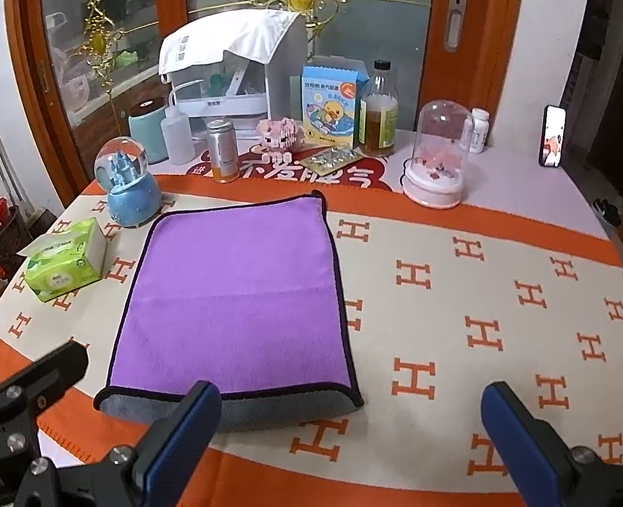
- What is the distance between the camera and point (x=240, y=18) (cm)?
= 54.9
- From this vantage point, how far off is point (x=117, y=183) (cm)?
= 48.4
- Calculate the distance from point (x=237, y=69) to point (x=531, y=73). In cm, please.
= 65.1
- Measure point (x=106, y=365) to point (x=240, y=18), straight line. In cm, please.
= 65.6
- Next: depth of point (x=418, y=17) minus depth of point (x=106, y=365). In cm, please.
= 25.0
- How much distance separates the camera from point (x=531, y=73) (cm)?
= 56.3
- Could you estimate how far point (x=436, y=29) is from the camera (cm)?
= 58.5
- Report the depth value at point (x=237, y=69). In cm, please.
= 60.7
